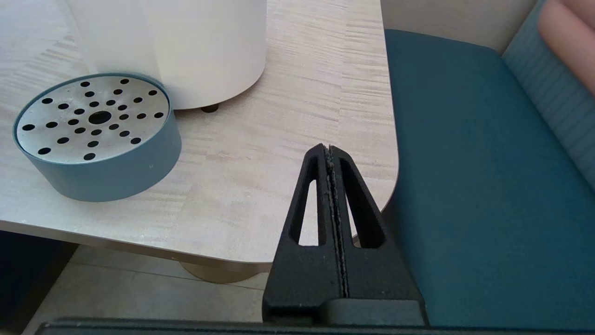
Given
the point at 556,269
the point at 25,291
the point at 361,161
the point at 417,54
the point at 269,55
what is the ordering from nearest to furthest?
the point at 361,161
the point at 269,55
the point at 556,269
the point at 25,291
the point at 417,54

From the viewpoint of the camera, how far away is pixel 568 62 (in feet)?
2.99

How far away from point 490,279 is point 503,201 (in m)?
0.21

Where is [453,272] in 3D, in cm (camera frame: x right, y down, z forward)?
(29.5, 19.7, 56.6)

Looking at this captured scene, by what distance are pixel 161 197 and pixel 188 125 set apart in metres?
0.10

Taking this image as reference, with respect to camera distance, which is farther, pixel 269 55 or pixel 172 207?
pixel 269 55

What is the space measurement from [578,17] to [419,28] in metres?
0.51

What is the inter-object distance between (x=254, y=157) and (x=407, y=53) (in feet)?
3.31

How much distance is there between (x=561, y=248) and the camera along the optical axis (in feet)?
2.04

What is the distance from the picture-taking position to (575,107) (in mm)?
883

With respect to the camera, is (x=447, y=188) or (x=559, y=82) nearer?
(x=447, y=188)

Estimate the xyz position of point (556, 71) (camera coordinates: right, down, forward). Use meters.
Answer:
(0.830, -0.313, 0.953)

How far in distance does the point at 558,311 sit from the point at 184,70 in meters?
0.72

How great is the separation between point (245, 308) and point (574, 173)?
98.9cm

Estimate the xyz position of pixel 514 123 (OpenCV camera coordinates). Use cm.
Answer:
(64.2, -13.6, 88.1)

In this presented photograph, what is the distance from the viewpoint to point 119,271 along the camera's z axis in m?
0.97

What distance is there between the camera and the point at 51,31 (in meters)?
0.43

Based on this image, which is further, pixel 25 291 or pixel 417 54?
pixel 417 54

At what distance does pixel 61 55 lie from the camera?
0.39 metres

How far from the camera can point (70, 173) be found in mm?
227

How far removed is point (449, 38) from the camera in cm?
122.0

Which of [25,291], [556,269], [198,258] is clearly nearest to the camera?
[198,258]

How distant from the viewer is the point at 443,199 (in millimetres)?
676
